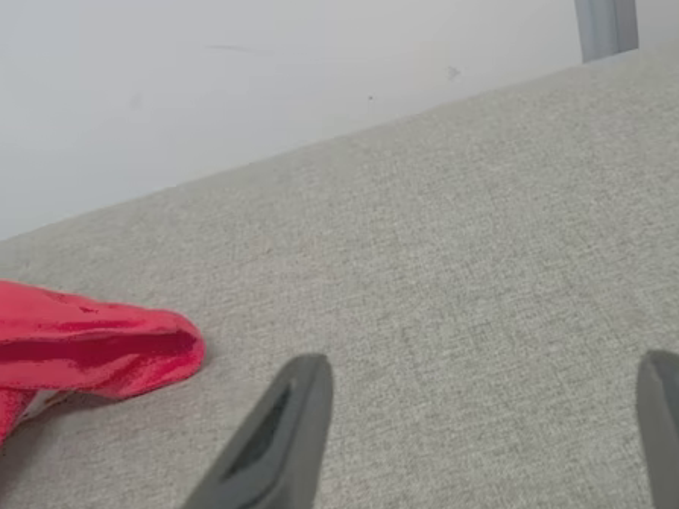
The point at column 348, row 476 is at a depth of 20.3 cm.
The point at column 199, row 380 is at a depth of 25.3 cm.
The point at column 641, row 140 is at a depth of 29.5 cm.
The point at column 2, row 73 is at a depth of 53.1 cm.
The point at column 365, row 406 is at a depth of 22.1 cm.
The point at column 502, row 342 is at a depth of 22.4 cm.
